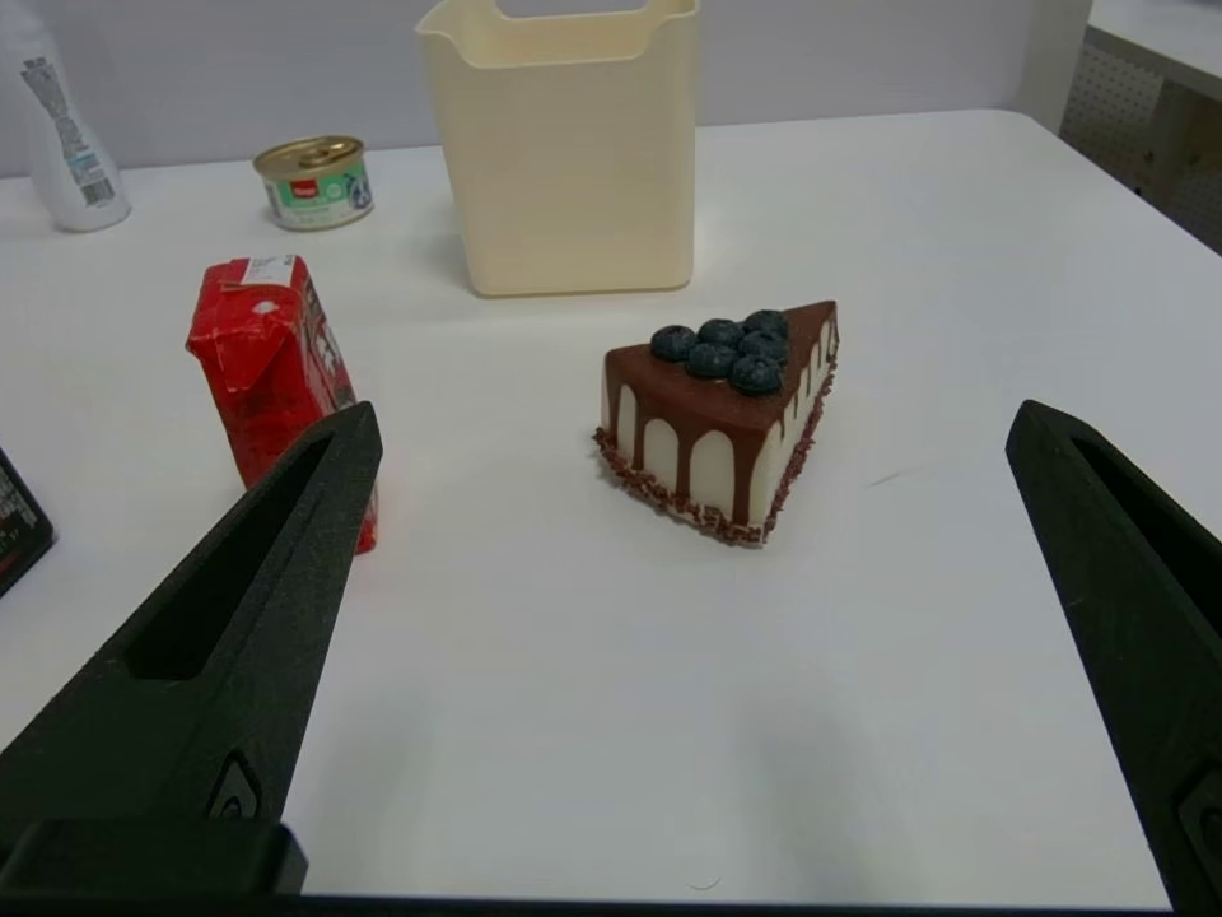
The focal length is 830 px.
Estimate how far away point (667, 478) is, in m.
0.274
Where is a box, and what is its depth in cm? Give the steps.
Location: (564, 145)
Endpoints: (443, 149), (694, 149)
Apparent span = 694 − 443 = 251 px
Actual span ≈ 11.3 cm
Depth = focal length × actual span / apparent span = 830 × 11.3 / 251 = 37.4 cm
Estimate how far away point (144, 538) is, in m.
0.292
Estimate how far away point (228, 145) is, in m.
0.621
